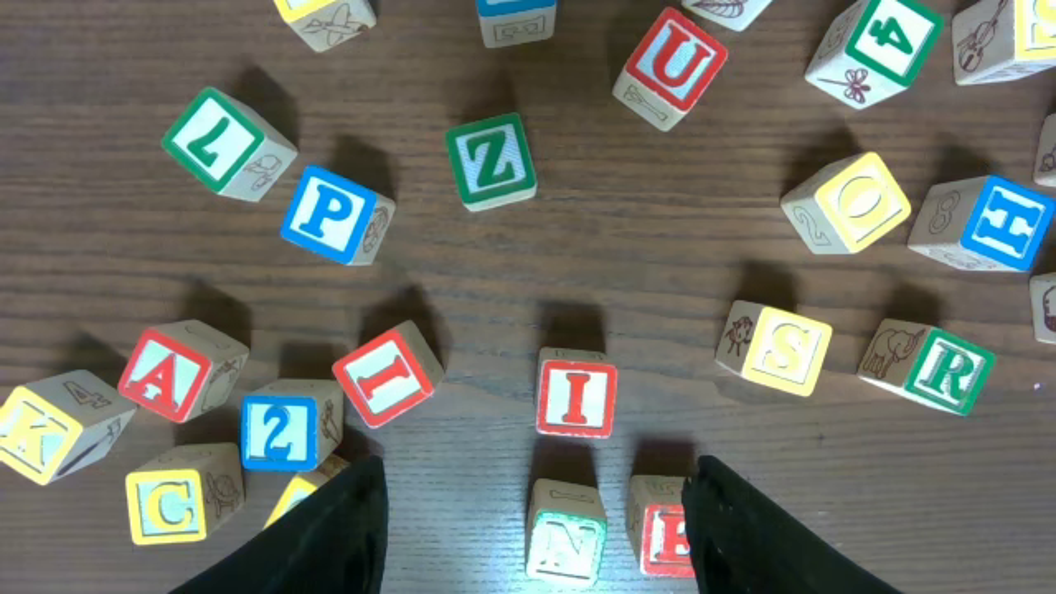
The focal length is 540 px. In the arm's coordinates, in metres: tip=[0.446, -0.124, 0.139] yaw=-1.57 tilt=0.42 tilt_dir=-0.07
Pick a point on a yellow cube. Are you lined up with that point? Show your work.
Yellow cube: at (185, 492)
Going straight down, the gripper lands at: (517, 360)
Gap right in the image ≈ -0.131 m
Gap up in the image ≈ -0.049 m
Image right, in the arm's axes = (cos(yaw), sin(yaw)) = (cos(-1.57), sin(-1.57)) = (0.001, -1.000)
Image up, in the arm's axes = (-sin(yaw), cos(yaw)) = (1.000, 0.001)
Move = gap right · image right + gap up · image up = -0.131 · (0.001, -1.000) + (-0.049) · (1.000, 0.001) = (-0.049, 0.131) m
Target = tip + move = (0.446, -0.124) + (-0.049, 0.131) = (0.397, 0.007) m
Distance to move = √((-0.049)² + 0.131²) = 0.140 m
Lined up (within 0.02 m)? 0.140 ≥ 0.02, so no
